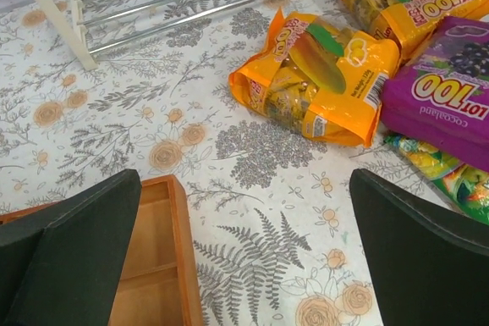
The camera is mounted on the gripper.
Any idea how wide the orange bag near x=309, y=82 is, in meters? Probably around 0.145 meters.
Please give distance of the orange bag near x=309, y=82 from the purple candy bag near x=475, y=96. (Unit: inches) About 6.0 inches, straight-line.
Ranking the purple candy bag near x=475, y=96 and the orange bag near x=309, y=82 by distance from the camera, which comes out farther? The orange bag.
